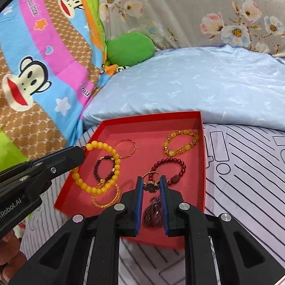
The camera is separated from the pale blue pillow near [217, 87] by 323 mm.
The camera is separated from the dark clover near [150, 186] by 127 mm.
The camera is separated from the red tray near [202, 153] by 190 mm.
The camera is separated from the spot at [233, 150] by 212 mm.
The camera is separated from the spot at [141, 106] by 347 mm.
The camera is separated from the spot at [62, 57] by 400 mm.
